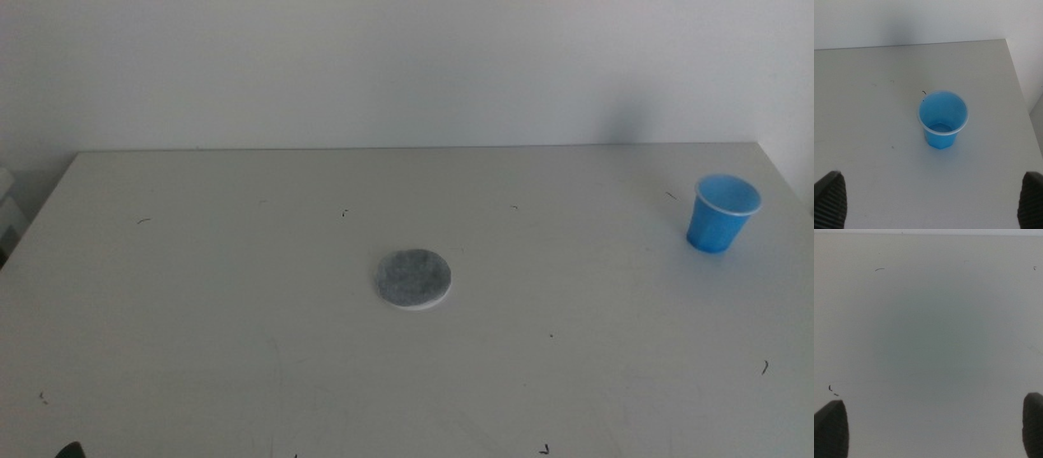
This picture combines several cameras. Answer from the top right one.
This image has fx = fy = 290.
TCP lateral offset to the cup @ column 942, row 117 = Right 3 cm
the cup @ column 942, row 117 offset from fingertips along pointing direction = 33 cm
